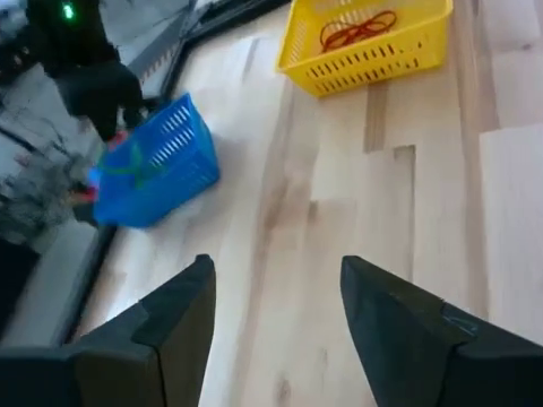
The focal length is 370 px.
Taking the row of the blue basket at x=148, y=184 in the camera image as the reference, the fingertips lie below it.
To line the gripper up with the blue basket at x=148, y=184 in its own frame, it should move 11.2 centimeters left and 5.2 centimeters down.
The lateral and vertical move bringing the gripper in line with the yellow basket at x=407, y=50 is 12.0 centimeters right and 7.4 centimeters up.
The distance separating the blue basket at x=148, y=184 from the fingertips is 29.4 centimeters.
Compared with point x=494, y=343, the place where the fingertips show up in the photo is higher.
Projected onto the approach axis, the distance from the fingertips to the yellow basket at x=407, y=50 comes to 22.6 centimeters.
